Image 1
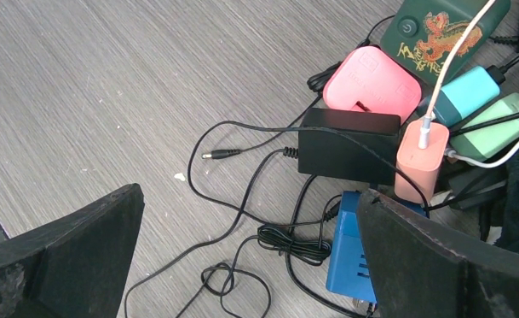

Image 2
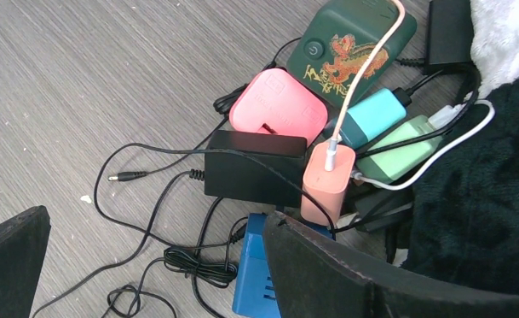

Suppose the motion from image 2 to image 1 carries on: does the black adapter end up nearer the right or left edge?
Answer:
right
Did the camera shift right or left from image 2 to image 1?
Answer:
left
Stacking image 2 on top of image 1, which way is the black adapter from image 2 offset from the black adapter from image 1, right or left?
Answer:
left
